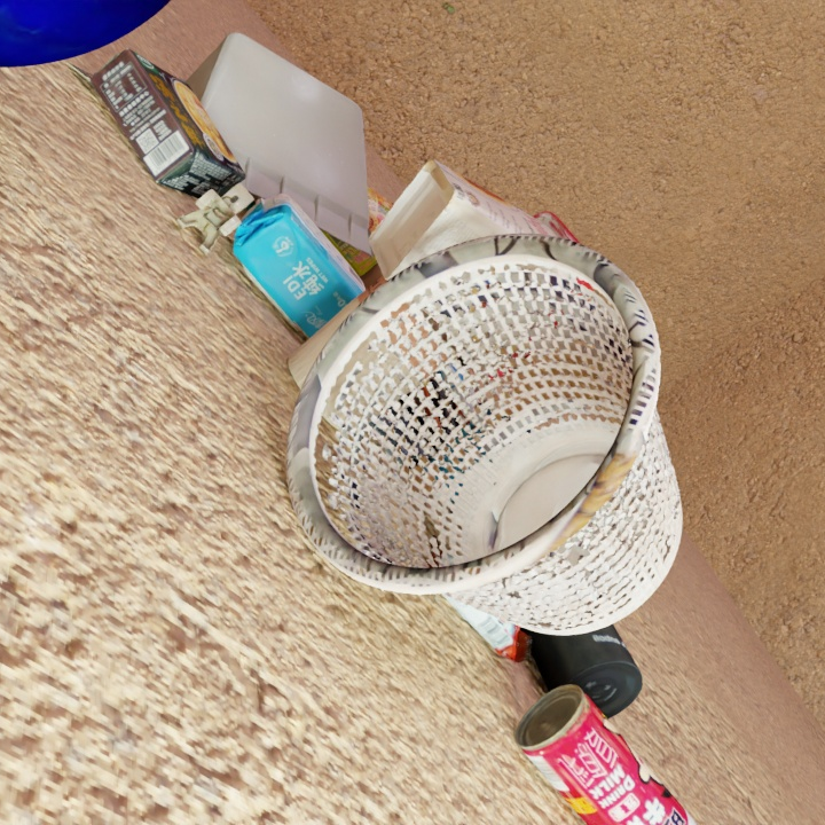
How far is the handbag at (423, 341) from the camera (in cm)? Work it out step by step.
Endpoints: (431, 276), (431, 424)
Actual size ≈ 14.8 cm
Apparent size = 424 - 276 = 148 px
Focal length ≈ 1050 px
Depth = focal length · actual size / apparent size = 1050 · 14.8 / 148 = 105.0 cm
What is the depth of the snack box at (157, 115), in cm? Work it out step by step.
Endpoints: (126, 50), (222, 194)
Actual size ≈ 14.3 cm
Apparent size = √((222 - 126)² + (194 - 50)²) = 173 px
Depth = focal length · actual size / apparent size = 1050 · 14.3 / 173 = 86.8 cm
